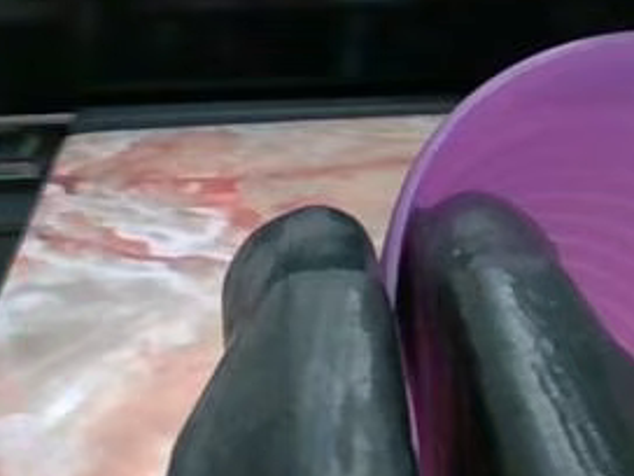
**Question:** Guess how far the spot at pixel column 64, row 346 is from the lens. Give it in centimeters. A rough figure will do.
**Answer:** Relative to the camera, the spot at pixel column 64, row 346 sits at a depth of 48cm.

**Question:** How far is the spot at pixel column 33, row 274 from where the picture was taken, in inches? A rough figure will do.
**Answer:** Looking through the camera, the spot at pixel column 33, row 274 is about 22in away.

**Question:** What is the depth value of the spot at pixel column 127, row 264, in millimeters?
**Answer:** The distance from the camera to the spot at pixel column 127, row 264 is 581mm.

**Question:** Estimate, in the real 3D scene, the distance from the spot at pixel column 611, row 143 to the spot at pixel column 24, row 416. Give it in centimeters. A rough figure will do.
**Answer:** From the spot at pixel column 611, row 143 to the spot at pixel column 24, row 416 it is 35cm.

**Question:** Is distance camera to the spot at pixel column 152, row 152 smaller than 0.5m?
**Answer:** no

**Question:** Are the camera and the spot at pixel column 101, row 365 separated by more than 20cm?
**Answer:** yes

